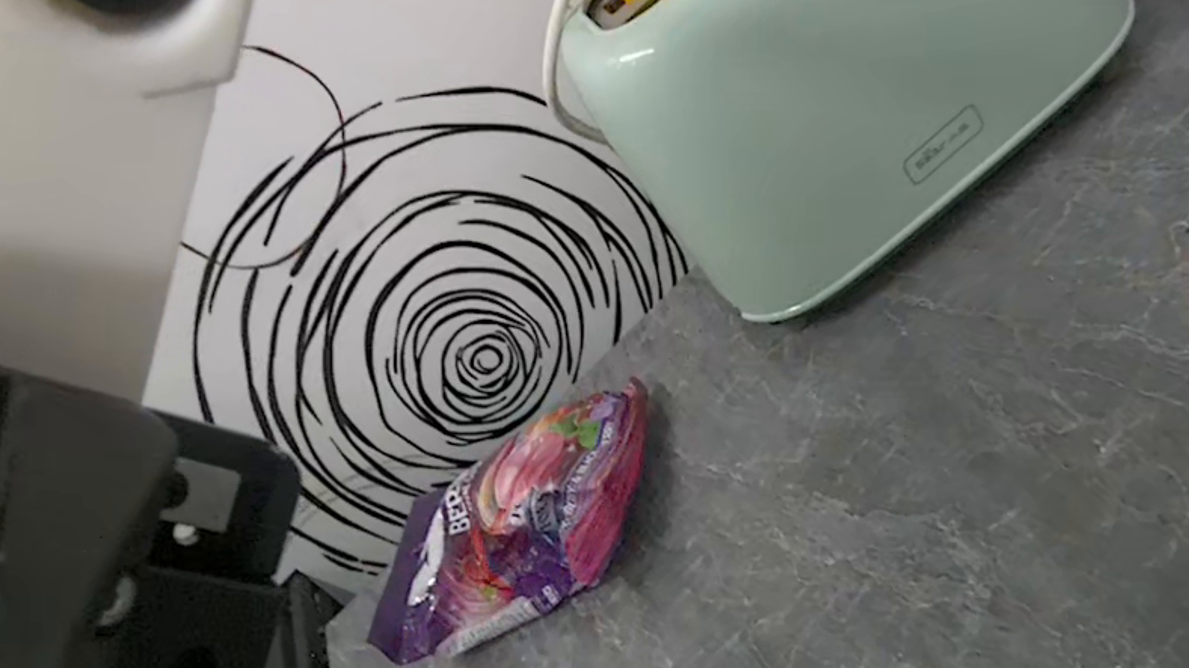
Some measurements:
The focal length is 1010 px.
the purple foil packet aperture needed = 7.7 centimeters.
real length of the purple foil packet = 16.1 centimeters.
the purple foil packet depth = 48.0 centimeters.
